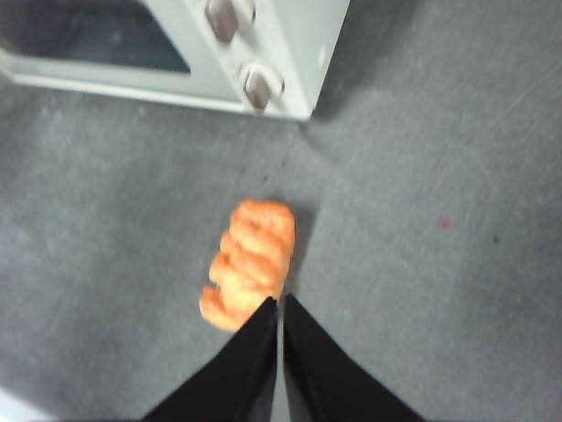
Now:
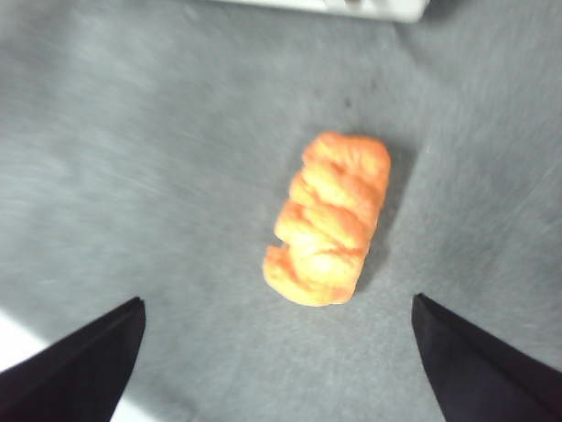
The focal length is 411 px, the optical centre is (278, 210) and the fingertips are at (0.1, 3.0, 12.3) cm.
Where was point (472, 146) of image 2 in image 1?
[354, 208]
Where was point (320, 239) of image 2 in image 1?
[242, 279]
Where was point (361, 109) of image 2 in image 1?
[275, 182]
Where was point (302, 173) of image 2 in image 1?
[229, 230]
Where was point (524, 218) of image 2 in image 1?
[391, 258]
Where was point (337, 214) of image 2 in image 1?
[255, 260]
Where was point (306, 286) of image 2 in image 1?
[232, 316]
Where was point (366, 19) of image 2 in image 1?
[273, 119]
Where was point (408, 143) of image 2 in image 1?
[310, 206]
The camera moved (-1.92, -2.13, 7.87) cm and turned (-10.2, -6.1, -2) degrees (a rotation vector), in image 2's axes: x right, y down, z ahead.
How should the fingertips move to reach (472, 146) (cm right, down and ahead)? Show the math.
Match in image 1: (354, 208)
Lens distortion: small
Corrected for the turn = (354, 208) rotated by (10.2, 6.1, 2) degrees = (403, 136)
Shift in x = 403 - 472 = -69 px
Pixels from centre = 403 - 278 = 125 px
Depth = (focal length * move right - pixels from centre * move ahead) / shift = (411 * (-1.92) - 125 * 7.87) / (-69) = (-789.12 - 983.75) / (-69) = -1772.87 / (-69) = 25.7 cm
Right of the camera = (x - centre x) * depth / focal length = (472 - 278) * 25.7 / 411 = 12.1 cm
Down from the camera = (y - centre y) * depth / focal length = (146 - 210) * 25.7 / 411 = -4.0 cm
Offset = (right, down, depth) - fingertips = (12.1, -4.0, 25.7) - (0.1, 3.0, 12.3) = (12.0, -7.0, 13.4) cm
Between the fingers? no
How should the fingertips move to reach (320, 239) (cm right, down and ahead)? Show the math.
Match in image 1: (242, 279)
Lens distortion: small
Corrected for the turn = (242, 279) rotated by (10.2, 6.1, 2) degrees = (285, 205)
Shift in x = 285 - 320 = -35 px
Pixels from centre = 285 - 278 = 7 px
Depth = (focal length * move right - pixels from centre * move ahead) / shift = (411 * (-1.92) - 7 * 7.87) / (-35) = (-789.12 - 55.09) / (-35) = -844.21 / (-35) = 24.1 cm
Right of the camera = (x - centre x) * depth / focal length = (320 - 278) * 24.1 / 411 = 2.5 cm
Down from the camera = (y - centre y) * depth / focal length = (239 - 210) * 24.1 / 411 = 1.7 cm
Offset = (right, down, depth) - fingertips = (2.5, 1.7, 24.1) - (0.1, 3.0, 12.3) = (2.4, -1.3, 11.8) cm
Between the fingers? no
